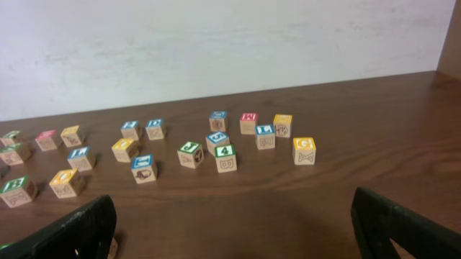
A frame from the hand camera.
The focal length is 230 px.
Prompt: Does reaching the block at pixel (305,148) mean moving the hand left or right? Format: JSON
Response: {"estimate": "right"}

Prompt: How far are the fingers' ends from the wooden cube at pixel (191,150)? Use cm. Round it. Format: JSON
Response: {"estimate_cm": 28}

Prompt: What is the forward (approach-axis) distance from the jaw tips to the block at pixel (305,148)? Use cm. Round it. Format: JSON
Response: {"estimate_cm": 23}

